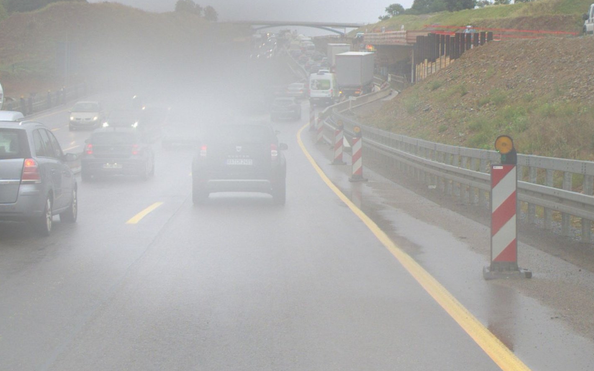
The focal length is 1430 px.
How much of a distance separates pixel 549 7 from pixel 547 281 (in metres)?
2.83

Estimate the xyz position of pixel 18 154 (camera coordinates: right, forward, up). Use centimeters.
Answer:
(-364, 1876, 40)

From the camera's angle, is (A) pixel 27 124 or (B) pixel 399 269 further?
(A) pixel 27 124

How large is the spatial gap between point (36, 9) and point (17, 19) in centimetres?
29

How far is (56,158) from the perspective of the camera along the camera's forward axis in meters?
18.9

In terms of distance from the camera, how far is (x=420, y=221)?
15.1 meters

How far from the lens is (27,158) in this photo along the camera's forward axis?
1894cm

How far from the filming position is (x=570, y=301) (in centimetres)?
1313

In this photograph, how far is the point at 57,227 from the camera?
1960 centimetres

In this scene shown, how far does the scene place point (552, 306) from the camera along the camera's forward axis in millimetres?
12643

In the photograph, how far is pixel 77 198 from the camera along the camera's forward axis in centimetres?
2166

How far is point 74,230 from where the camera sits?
748 inches

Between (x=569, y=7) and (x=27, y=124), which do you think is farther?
(x=27, y=124)

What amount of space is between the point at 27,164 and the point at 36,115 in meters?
0.65

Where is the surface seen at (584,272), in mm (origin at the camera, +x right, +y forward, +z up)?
(2994, 14952, -907)

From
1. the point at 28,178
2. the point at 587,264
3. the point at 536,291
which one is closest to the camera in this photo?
the point at 536,291

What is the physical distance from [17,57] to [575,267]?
806 cm

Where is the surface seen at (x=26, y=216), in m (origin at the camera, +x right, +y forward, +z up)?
(-3.55, 18.86, -0.40)

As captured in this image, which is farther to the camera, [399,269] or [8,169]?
[8,169]

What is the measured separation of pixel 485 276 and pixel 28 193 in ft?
21.9

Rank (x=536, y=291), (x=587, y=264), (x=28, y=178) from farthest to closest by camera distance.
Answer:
(x=28, y=178) → (x=587, y=264) → (x=536, y=291)

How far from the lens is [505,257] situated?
14896mm

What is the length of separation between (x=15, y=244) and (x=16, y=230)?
21 cm
